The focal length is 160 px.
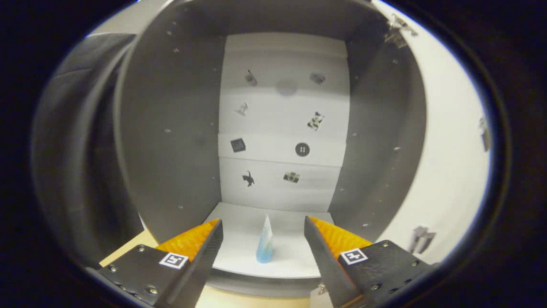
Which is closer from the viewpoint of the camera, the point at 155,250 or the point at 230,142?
the point at 155,250

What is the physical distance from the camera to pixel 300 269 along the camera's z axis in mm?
209

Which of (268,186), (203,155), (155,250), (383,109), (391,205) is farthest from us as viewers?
(268,186)

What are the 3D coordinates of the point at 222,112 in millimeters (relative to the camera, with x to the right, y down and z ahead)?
(-132, -125, 381)

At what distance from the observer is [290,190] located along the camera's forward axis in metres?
0.41

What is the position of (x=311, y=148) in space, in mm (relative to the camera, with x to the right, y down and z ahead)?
(96, -16, 384)

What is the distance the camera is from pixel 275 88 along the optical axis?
359 millimetres

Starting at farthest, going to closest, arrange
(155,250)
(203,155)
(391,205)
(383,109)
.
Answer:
(203,155) → (383,109) → (391,205) → (155,250)

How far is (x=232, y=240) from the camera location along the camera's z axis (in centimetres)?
27.6

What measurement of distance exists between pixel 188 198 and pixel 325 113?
0.38m

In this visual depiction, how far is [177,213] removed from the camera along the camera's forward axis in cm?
22.3

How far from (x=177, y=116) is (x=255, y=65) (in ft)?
0.85

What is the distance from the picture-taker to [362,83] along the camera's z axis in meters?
0.28

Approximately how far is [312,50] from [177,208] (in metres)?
0.53

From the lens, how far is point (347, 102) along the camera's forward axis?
35.2 cm

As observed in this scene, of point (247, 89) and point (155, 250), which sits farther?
point (247, 89)

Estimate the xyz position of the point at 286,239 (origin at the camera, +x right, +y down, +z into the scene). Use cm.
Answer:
(3.2, 21.2, 29.6)

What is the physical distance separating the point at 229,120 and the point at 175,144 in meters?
0.18

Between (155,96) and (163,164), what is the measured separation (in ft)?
0.39

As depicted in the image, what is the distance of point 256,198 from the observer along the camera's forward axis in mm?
428

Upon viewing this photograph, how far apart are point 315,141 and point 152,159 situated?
1.132 ft

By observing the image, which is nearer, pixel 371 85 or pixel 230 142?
pixel 371 85

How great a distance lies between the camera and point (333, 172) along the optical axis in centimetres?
39.6
